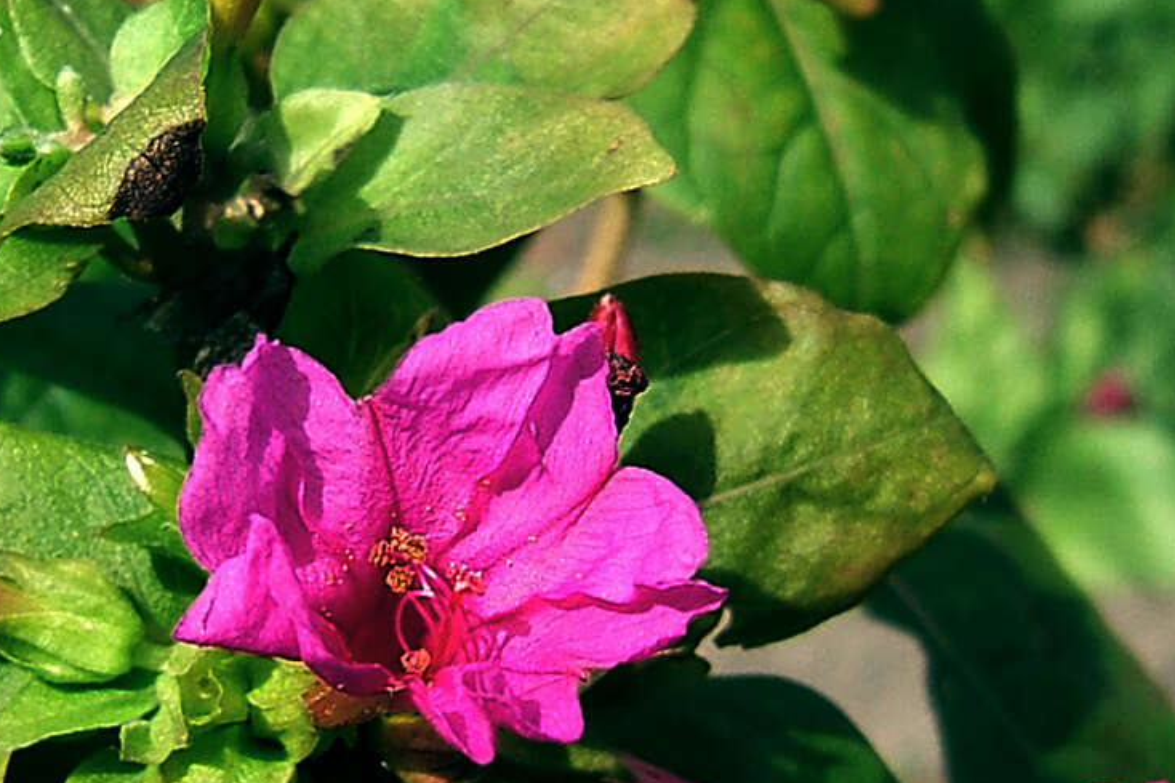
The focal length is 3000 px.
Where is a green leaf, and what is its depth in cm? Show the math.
Location: (790, 441)
Endpoints: (650, 279), (895, 561)
Span in pixels = sqrt((895 - 650)**2 + (561 - 279)**2) = 374 px
True span ~ 2.4 cm
Distance from the camera = focal length * true span / span in pixels = 3000 * 2.4 / 374 = 19.3 cm
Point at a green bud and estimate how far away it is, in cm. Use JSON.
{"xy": [66, 623], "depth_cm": 17.4}
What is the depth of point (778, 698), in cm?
22.2
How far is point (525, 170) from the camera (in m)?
0.178
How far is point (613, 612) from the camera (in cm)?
17.2
